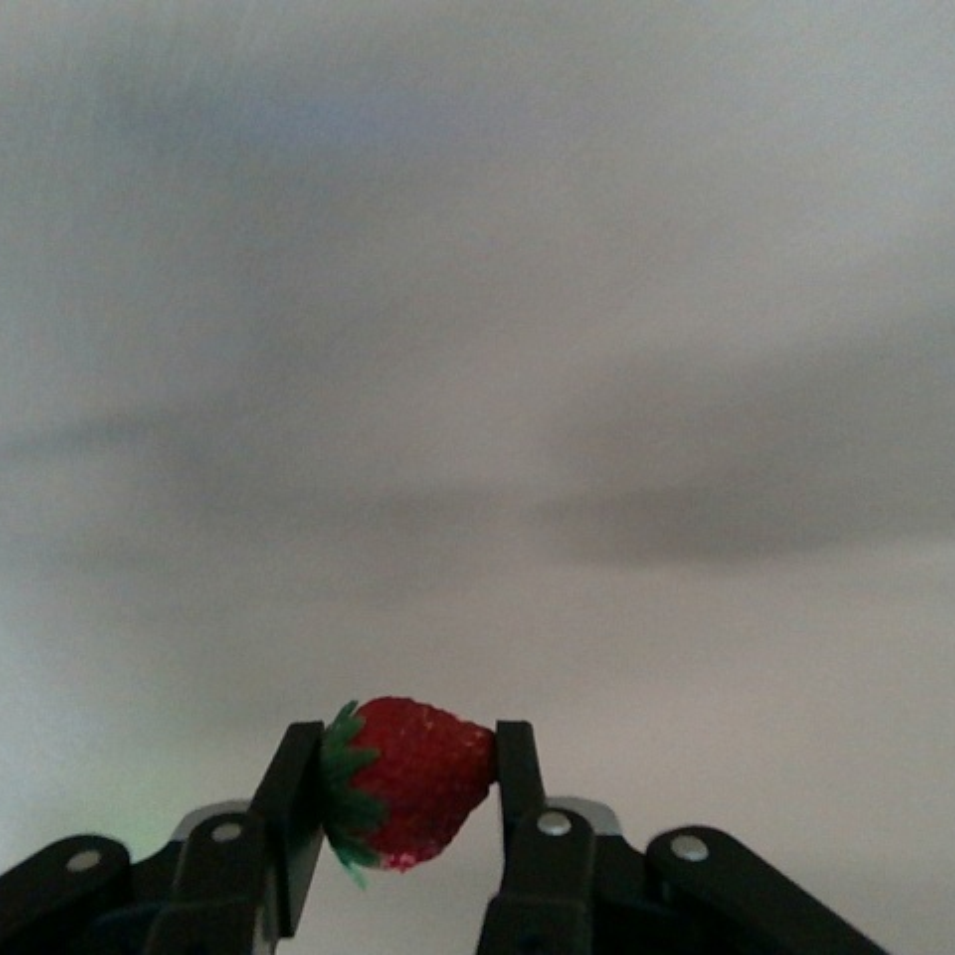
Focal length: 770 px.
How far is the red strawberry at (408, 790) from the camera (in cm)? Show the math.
Real size ~ 3.1 cm
Edge pixels: (405, 698), (412, 865)
Size in the image = sqrt((412 - 405)**2 + (865 - 698)**2) = 167 px
Distance from the camera = focal length * real size / size in the image = 770 * 3.1 / 167 = 14.3 cm
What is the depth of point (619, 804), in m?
0.286
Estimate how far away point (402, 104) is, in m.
0.159
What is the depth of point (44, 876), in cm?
10.3
